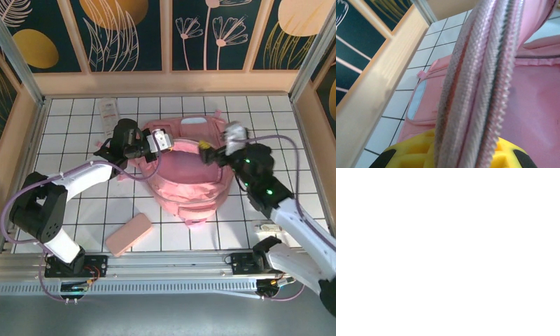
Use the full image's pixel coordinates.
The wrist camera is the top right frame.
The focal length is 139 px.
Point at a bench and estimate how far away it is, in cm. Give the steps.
Position in the image: (371, 94)
Endpoints: (358, 78), (391, 95)
Span in the image = √((391 - 358)² + (95 - 78)²) = 37 px
Actual span ≈ 11.8 cm
Distance from the camera = focal length · actual span / span in the image = 139 · 11.8 / 37 = 44.3 cm
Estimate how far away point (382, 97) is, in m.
0.493
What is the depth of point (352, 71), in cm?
42.1
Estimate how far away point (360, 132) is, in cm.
42.6
